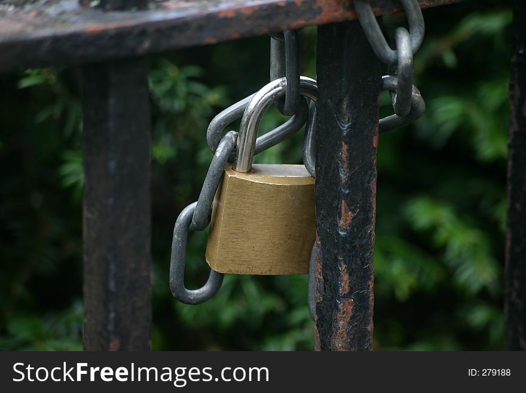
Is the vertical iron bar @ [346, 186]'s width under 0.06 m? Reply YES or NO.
YES
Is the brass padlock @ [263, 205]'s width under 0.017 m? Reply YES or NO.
NO
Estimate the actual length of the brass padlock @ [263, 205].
0.084 m
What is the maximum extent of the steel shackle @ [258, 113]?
0.046 m
